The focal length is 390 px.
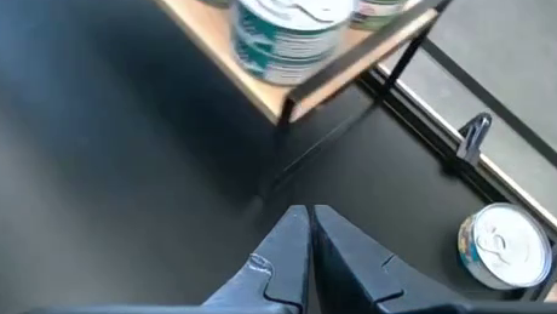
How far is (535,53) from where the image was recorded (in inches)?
70.18

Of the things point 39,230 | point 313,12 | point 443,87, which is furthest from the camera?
point 443,87

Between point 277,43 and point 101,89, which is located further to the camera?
point 101,89

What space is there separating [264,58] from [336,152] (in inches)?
8.18

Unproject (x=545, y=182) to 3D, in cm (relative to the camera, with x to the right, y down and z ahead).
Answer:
(102.5, 9.8, 148.4)

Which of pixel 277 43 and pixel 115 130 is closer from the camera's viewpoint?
pixel 277 43

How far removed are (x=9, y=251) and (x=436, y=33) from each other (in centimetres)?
179.4

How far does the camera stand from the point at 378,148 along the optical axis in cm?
46.8

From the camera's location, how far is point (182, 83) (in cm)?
46.1

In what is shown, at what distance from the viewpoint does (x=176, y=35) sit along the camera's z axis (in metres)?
0.490

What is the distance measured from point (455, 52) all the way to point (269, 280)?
1.875 metres

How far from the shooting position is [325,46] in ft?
0.874

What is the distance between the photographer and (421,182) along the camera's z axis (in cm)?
45.7

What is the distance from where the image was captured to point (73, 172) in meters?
0.394

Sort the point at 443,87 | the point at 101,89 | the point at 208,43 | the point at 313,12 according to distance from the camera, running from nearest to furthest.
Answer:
the point at 313,12
the point at 208,43
the point at 101,89
the point at 443,87

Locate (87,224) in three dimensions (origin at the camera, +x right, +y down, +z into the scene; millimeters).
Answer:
(-182, 65, 374)

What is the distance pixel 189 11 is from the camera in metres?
0.315

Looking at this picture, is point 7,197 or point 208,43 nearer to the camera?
point 208,43

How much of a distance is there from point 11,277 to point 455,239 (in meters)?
0.441

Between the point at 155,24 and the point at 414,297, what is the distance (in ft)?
1.646

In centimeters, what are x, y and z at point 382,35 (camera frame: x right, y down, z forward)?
(7.7, -8.9, 29.0)

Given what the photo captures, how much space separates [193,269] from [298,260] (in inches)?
12.76

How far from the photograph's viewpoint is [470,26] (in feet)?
5.874
